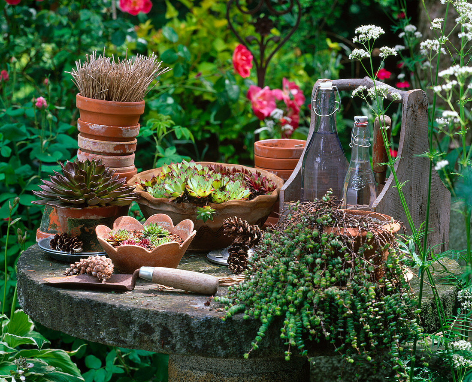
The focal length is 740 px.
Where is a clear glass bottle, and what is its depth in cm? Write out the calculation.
Location: (324, 149)
Opposite edges: (320, 197), (327, 82)
Span in the image = √((327 − 320)² + (197 − 82)²) = 115 px
True span ≈ 23.2 cm
Distance = focal length × true span ÷ span in the image = 740 × 23.2 ÷ 115 = 149.3 cm
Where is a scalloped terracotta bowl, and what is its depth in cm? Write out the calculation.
Location: (222, 210)
Opposite edges: (139, 206), (270, 211)
Span in the image = √((270 − 139)² + (211 − 206)²) = 131 px
True span ≈ 26.3 cm
Distance = focal length × true span ÷ span in the image = 740 × 26.3 ÷ 131 = 148.6 cm
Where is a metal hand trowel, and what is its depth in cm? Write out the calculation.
Location: (149, 275)
Opposite edges: (43, 279), (218, 281)
Span in the image = √((218 − 43)² + (281 − 279)²) = 175 px
True span ≈ 30.2 cm
Distance = focal length × true span ÷ span in the image = 740 × 30.2 ÷ 175 = 127.7 cm
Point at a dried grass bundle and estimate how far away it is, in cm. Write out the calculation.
Location: (116, 76)
Opposite edges: (72, 79), (170, 69)
Span in the image = √((170 − 72)² + (79 − 69)²) = 99 px
True span ≈ 20.2 cm
Distance = focal length × true span ÷ span in the image = 740 × 20.2 ÷ 99 = 151.0 cm
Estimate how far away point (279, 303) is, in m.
1.20
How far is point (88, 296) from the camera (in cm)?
125.7
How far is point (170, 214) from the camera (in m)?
1.48
